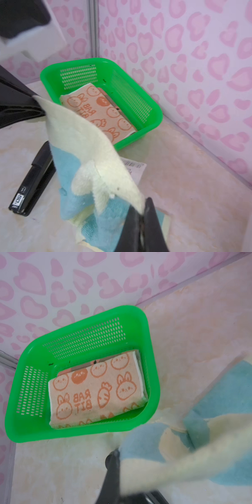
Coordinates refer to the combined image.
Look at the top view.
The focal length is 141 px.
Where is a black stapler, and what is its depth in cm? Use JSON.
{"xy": [33, 181], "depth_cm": 30.2}
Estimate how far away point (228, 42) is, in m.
0.36
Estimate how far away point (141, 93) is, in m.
0.48
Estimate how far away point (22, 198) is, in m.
0.29
